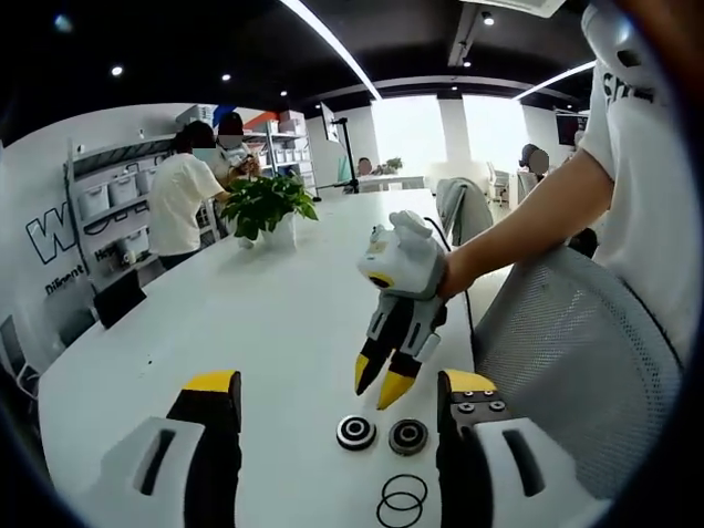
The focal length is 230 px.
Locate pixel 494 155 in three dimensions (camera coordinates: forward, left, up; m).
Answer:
(4.612, -3.569, 2.730)

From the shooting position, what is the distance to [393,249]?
0.698ft

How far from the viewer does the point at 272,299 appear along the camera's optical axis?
531 mm

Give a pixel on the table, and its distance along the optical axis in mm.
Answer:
[241,319], 463 mm

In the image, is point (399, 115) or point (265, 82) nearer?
point (265, 82)

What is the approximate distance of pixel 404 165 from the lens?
533.8 cm

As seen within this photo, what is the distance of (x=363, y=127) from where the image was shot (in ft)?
17.267

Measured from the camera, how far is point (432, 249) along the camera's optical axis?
0.716 feet

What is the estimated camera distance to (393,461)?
17.8cm

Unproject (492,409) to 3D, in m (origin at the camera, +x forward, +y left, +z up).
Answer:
(0.066, -0.055, -0.056)

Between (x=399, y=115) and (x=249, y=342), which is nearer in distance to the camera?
(x=249, y=342)

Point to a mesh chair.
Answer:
[573,363]

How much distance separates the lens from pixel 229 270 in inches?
29.51

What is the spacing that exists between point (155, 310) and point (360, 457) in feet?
2.379

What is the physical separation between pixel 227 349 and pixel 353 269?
14.60 inches

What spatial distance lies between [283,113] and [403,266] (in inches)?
219.58

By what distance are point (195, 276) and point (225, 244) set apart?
418 millimetres

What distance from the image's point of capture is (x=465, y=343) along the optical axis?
0.320 m

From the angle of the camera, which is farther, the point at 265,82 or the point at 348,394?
the point at 265,82
